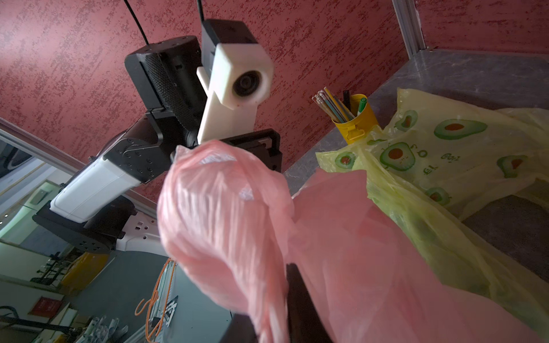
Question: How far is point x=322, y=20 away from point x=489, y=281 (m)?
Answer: The distance is about 0.620 metres.

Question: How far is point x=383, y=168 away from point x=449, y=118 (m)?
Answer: The distance is about 0.131 metres.

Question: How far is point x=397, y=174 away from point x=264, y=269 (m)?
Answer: The distance is about 0.435 metres.

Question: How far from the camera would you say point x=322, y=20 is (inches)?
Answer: Its depth is about 21.5 inches.

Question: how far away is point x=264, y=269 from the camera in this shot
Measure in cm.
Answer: 7.2 centimetres.

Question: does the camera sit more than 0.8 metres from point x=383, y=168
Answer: No

